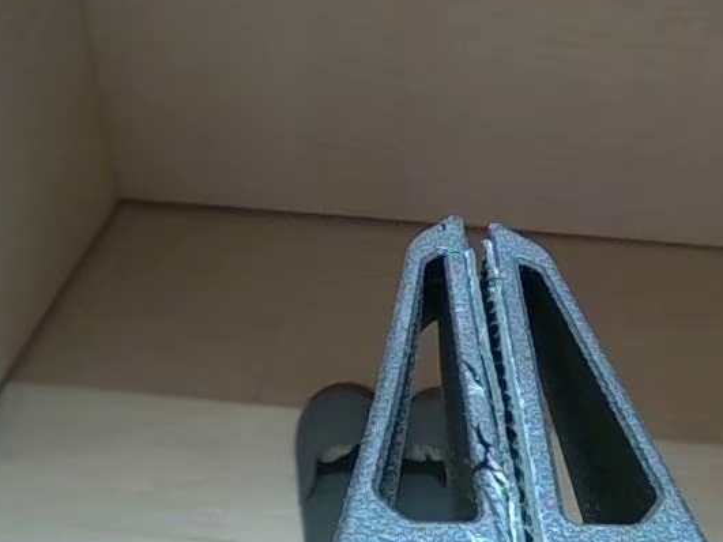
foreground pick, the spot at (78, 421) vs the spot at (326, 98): spot at (78, 421)
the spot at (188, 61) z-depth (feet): 4.0
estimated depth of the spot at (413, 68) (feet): 3.8
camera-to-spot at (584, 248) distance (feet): 4.1
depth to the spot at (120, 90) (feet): 4.1
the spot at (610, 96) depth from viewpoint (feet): 3.8
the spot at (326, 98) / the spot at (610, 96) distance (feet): 1.3
